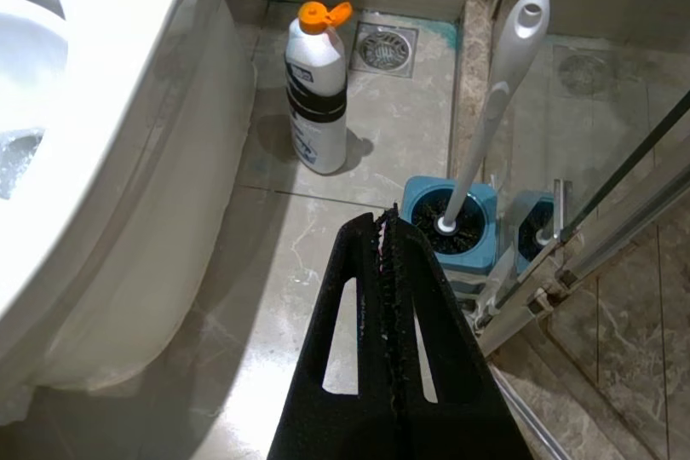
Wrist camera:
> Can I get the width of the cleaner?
2.7 inches
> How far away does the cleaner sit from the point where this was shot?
24.4 inches
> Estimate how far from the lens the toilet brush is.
14.6 inches
